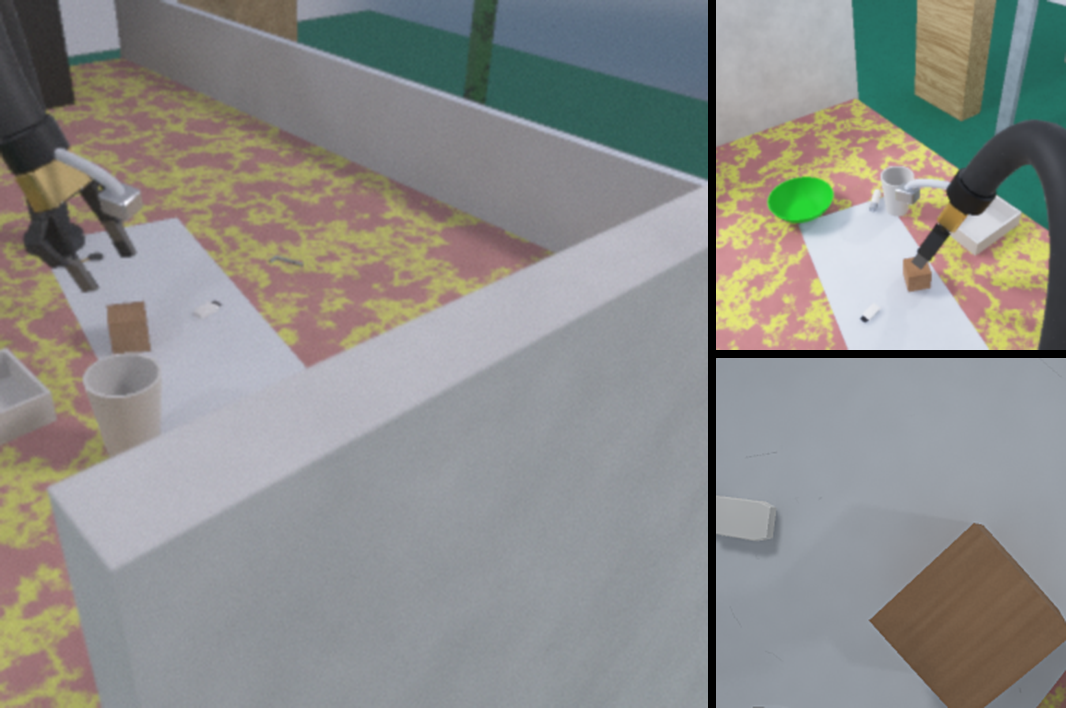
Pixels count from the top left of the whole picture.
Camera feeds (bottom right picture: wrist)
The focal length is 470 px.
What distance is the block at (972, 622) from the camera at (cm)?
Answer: Close to 14.6cm.
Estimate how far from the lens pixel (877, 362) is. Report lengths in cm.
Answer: Roughly 20.3cm from the viewpoint.
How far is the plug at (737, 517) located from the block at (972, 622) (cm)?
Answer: Best guess: 12.3cm.
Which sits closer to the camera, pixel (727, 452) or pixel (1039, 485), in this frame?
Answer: Pixel (1039, 485), I think.
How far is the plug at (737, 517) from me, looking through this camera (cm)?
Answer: About 21.2cm from the camera.
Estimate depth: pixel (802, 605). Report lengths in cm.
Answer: Its depth is about 21.2cm.
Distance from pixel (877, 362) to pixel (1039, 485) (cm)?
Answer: Roughly 8.9cm in a straight line.
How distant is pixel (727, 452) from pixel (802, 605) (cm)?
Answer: It comes to 8.3cm.
